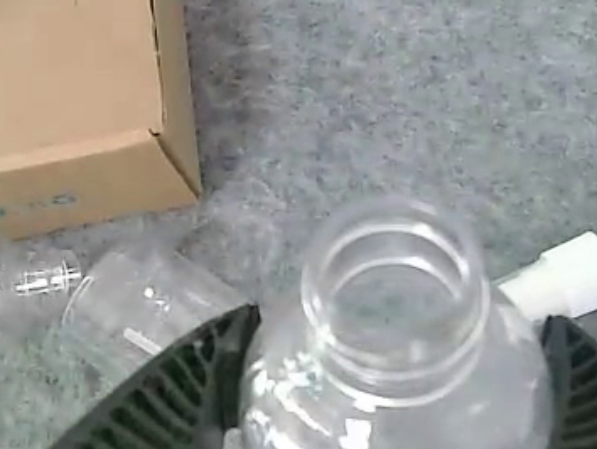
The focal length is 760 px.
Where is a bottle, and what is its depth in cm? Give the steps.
Pixel: (398, 382)
Opposite edges: (243, 406), (548, 406)
Apparent size = 548 − 243 = 305 px
True size ≈ 4.5 cm
Distance = focal length × true size / apparent size = 760 × 4.5 / 305 = 11.2 cm
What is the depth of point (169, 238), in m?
0.276
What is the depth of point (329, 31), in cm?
31.3
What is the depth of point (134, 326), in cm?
26.1
